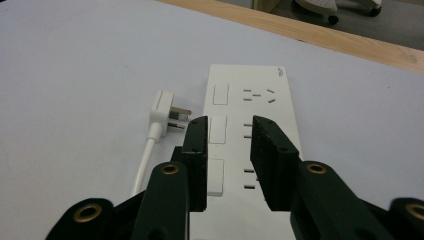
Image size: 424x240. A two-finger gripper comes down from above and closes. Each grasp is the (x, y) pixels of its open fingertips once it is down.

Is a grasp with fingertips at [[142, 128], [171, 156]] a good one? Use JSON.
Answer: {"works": true}

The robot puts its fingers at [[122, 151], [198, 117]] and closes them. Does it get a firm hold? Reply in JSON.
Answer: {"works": true}

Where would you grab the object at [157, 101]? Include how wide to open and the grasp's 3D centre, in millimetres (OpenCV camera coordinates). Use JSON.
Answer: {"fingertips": [[138, 144], [172, 149]], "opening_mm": 33, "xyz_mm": [-52, 25, 200]}

